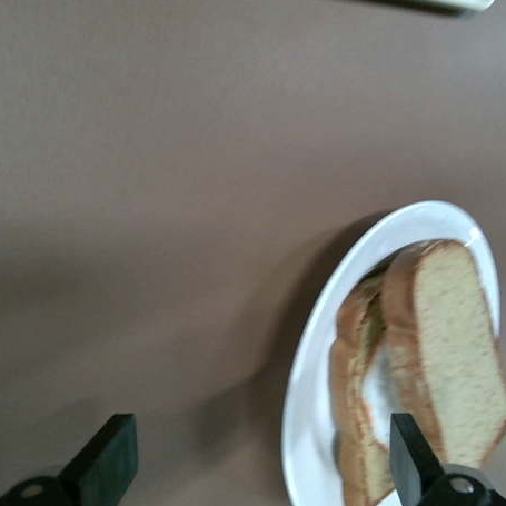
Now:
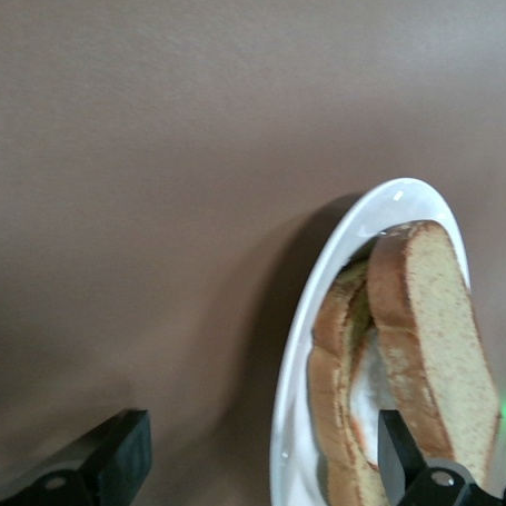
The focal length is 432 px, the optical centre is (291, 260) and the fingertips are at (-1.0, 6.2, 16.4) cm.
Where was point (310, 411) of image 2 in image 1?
[330, 391]
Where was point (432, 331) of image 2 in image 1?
[436, 336]
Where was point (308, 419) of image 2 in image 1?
[328, 398]
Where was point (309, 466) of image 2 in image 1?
[326, 436]
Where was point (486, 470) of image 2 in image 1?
[482, 464]
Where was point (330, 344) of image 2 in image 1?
[350, 337]
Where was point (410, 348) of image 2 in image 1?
[411, 347]
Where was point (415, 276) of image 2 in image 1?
[424, 288]
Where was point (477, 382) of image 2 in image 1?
[485, 386]
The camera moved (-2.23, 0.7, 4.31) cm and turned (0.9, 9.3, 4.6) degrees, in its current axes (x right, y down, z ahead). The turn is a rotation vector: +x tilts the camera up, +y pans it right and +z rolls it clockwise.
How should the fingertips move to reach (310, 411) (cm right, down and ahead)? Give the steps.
Same point in image 1: (330, 391)
Lens distortion: small
Corrected for the turn = (330, 391) rotated by (-0.9, -9.3, -4.6) degrees = (270, 397)
Shift in x = 270 − 310 = -40 px
Pixels from centre = 270 − 291 = -21 px
Depth = (focal length × move right − pixels from centre × move ahead) ÷ shift = (432 × (-2.23) − (-21) × 4.31) ÷ (-40) = (-963.36 − (-90.51)) ÷ (-40) = -872.85 ÷ (-40) = 21.8 cm
Right of the camera = (x − centre x) × depth ÷ focal length = (310 − 291) × 21.8 ÷ 432 = 1.0 cm
Down from the camera = (y − centre y) × depth ÷ focal length = (411 − 260) × 21.8 ÷ 432 = 7.6 cm
Offset = (right, down, depth) − fingertips = (1.0, 7.6, 21.8) − (-1.0, 6.2, 16.4) = (2.0, 1.4, 5.4) cm
Would closing now pinch that exact spot? no
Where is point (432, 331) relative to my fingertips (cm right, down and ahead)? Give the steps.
Same point in image 1: (436, 336)
Lens distortion: small
Corrected for the turn = (436, 336) rotated by (-0.9, -9.3, -4.6) degrees = (367, 331)
Shift in x = 367 − 432 = -65 px
Pixels from centre = 367 − 291 = 76 px
Depth = (focal length × move right − pixels from centre × move ahead) ÷ shift = (432 × (-2.23) − 76 × 4.31) ÷ (-65) = (-963.36 − 327.56) ÷ (-65) = -1290.92 ÷ (-65) = 19.9 cm
Right of the camera = (x − centre x) × depth ÷ focal length = (432 − 291) × 19.9 ÷ 432 = 6.5 cm
Down from the camera = (y − centre y) × depth ÷ focal length = (331 − 260) × 19.9 ÷ 432 = 3.3 cm
Offset = (right, down, depth) − fingertips = (6.5, 3.3, 19.9) − (-1.0, 6.2, 16.4) = (7.5, -2.9, 3.5) cm
Would closing now pinch that exact spot? no
